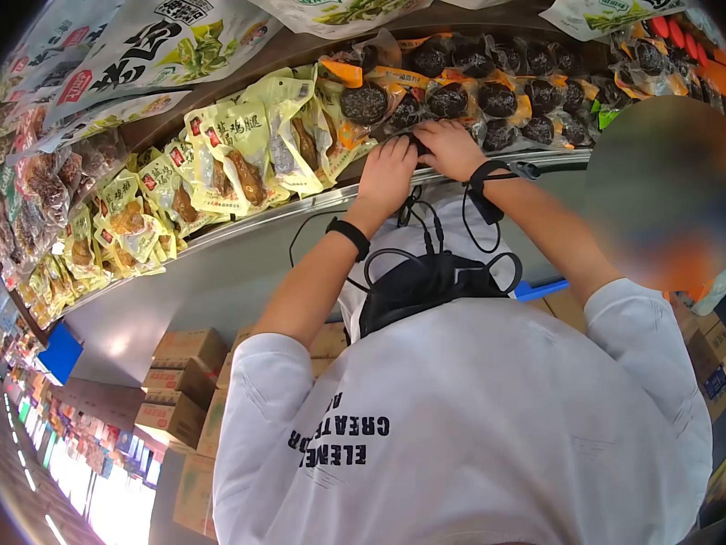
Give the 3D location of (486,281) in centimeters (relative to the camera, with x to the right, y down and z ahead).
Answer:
(16.2, 1.2, 34.1)

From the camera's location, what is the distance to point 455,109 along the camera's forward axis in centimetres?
43.3

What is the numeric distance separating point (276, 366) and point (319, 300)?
0.099m

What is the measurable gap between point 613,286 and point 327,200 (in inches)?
19.31

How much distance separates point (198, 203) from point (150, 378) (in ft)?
5.955

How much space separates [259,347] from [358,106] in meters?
0.393

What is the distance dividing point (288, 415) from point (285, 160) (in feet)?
1.248

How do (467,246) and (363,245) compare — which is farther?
(467,246)

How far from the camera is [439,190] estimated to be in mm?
693

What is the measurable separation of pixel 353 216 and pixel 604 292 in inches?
13.41

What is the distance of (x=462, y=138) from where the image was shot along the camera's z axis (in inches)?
15.53

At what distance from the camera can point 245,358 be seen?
0.271m

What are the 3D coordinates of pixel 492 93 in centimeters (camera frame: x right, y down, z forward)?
(23.6, -33.4, 40.0)

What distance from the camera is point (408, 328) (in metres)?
0.269

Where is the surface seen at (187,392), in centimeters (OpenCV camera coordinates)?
(-107.1, 71.4, 132.7)

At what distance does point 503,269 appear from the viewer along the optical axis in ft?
1.595

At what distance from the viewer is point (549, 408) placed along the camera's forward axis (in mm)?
148

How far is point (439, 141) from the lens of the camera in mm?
402

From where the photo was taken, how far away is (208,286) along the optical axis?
70.56 inches
